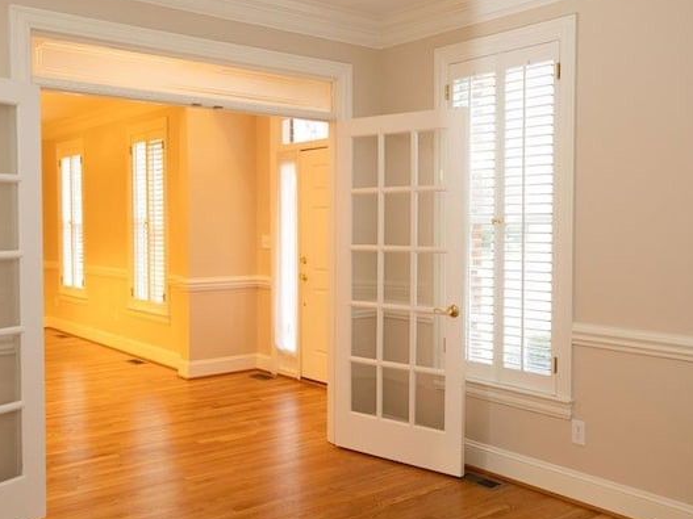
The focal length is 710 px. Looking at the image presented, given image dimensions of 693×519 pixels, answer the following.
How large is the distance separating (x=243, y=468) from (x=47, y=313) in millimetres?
6761

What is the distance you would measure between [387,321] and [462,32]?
1.82 m

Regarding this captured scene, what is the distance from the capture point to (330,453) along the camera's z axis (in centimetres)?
452

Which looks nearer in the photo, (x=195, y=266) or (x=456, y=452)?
(x=456, y=452)

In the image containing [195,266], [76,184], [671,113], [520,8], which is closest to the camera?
[671,113]

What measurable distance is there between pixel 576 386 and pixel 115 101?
19.8ft

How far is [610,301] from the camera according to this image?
11.8 ft

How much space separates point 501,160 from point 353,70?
1260mm

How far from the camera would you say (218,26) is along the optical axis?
4045 mm

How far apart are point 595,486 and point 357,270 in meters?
1.87

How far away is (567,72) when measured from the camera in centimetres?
371

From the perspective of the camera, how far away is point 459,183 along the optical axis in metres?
4.05

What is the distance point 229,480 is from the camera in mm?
4042

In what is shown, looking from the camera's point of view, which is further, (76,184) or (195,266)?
(76,184)

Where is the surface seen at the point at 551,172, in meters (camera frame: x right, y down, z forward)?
(1.10, -0.47, 3.81)

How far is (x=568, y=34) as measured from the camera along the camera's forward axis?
3699mm

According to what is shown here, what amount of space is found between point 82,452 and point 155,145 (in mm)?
3617

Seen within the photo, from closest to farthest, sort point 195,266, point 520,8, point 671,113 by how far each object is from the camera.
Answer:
point 671,113
point 520,8
point 195,266

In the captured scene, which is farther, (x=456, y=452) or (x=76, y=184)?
(x=76, y=184)

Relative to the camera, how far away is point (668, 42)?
3.32 m

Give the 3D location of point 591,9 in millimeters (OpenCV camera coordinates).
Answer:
(1248, -1275, 3616)

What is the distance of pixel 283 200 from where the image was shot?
6.79 metres

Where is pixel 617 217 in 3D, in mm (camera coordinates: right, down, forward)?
(1357, -211, 3548)
